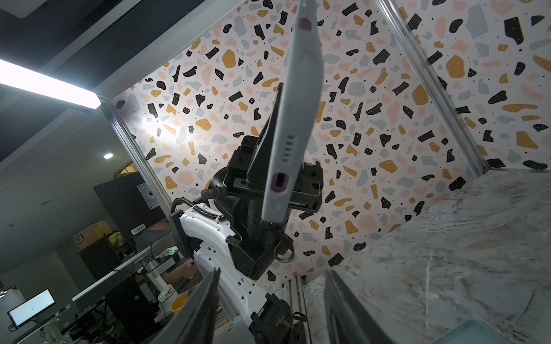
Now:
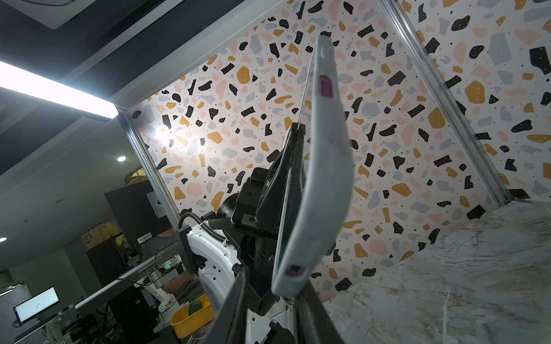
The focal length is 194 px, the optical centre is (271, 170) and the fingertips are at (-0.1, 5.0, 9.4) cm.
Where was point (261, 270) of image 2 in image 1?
[254, 235]
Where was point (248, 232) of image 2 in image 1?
[240, 194]
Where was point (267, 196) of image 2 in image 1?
[257, 156]
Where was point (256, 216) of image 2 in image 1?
[247, 178]
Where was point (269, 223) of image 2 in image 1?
[260, 182]
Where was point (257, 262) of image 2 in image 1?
[250, 228]
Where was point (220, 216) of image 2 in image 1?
[212, 187]
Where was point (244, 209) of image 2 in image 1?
[236, 173]
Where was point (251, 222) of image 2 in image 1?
[243, 185]
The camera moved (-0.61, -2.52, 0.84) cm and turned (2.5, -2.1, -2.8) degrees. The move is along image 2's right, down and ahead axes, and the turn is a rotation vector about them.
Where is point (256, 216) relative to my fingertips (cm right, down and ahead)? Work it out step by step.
Same point in image 1: (247, 178)
Lens distortion: small, but non-square pixels can throw off triangulation
Depth by eye: about 17.1 cm
Right of the camera: about -1.3 cm
Down from the camera: about 3.9 cm
Offset = (right, down, depth) - fingertips = (-1.3, 3.9, 17.1) - (-0.1, 5.0, 9.4) = (-1.2, -1.1, 7.7) cm
If I closed now, would that point be between the fingertips? no
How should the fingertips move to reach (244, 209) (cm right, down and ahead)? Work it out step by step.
Same point in image 1: (236, 173)
Lens distortion: small, but non-square pixels can throw off triangulation
Depth by eye: about 19.4 cm
Right of the camera: about -2.7 cm
Down from the camera: about 3.7 cm
Offset = (right, down, depth) - fingertips = (-2.7, 3.7, 19.4) - (-0.1, 5.0, 9.4) = (-2.6, -1.3, 10.0) cm
If I closed now, would that point be between the fingertips? no
